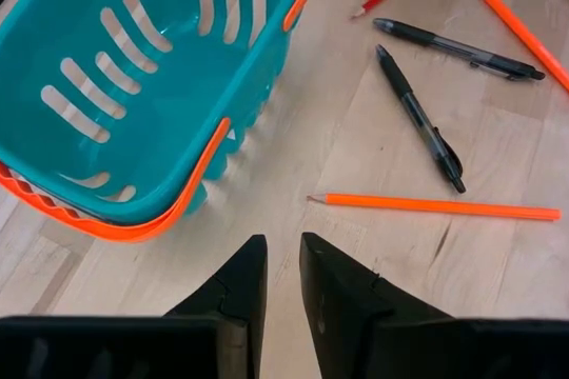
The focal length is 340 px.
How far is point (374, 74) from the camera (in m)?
0.290
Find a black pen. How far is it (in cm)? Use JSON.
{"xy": [446, 158], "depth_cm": 25.3}
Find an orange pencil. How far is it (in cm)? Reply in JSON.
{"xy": [354, 200], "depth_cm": 25.5}
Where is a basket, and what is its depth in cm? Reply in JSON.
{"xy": [109, 87], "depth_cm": 29.6}
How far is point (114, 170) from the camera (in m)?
0.284
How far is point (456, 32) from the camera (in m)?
0.295
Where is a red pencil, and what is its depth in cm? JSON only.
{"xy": [357, 15], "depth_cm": 31.1}
